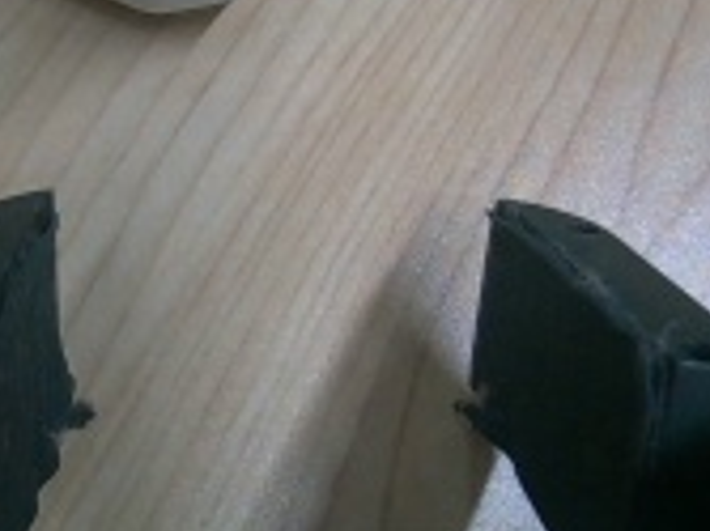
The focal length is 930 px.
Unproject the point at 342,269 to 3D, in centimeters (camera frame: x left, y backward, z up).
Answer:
(0.2, -11.5, 0.0)

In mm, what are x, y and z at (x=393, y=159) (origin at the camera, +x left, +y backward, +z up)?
(-4, -121, 14)

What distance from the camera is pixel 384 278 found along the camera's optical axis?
0.380ft

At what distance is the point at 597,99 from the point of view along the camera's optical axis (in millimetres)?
131

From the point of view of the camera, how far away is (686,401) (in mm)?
71

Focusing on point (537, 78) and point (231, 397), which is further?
point (537, 78)

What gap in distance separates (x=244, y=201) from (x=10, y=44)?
0.124ft

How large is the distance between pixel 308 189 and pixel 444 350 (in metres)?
0.03

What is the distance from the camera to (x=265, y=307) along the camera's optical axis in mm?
111

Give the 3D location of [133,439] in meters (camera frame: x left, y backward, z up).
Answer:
(0.025, -0.103, -0.020)

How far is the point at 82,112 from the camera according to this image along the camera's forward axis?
0.11 metres

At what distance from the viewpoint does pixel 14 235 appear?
81 mm

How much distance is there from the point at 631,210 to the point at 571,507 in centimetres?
5.5

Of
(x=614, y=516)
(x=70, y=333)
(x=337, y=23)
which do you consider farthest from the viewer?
(x=337, y=23)

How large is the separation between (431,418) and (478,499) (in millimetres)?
10

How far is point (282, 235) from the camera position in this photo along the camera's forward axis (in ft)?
0.38

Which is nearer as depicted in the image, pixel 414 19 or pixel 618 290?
pixel 618 290

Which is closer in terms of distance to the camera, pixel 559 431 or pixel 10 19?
pixel 559 431

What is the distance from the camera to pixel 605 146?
129mm

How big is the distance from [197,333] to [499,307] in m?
0.04

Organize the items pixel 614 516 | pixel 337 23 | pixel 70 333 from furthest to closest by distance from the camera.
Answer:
pixel 337 23
pixel 70 333
pixel 614 516

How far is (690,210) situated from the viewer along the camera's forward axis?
128 millimetres
